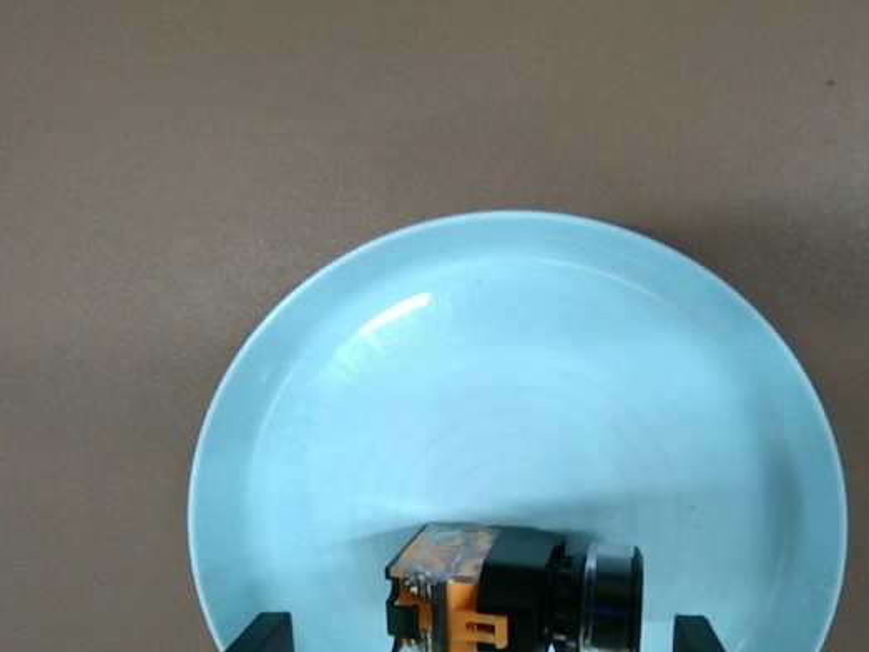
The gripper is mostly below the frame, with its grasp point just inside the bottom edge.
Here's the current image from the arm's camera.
Aiming the end effector at the light blue plate near (519, 350) requires, in the camera image, a move up.
Aiming the end effector at the orange switch near (515, 601) requires, in the camera image, a move up.
To be level with the light blue plate near (519, 350), the gripper must still advance 3 cm.
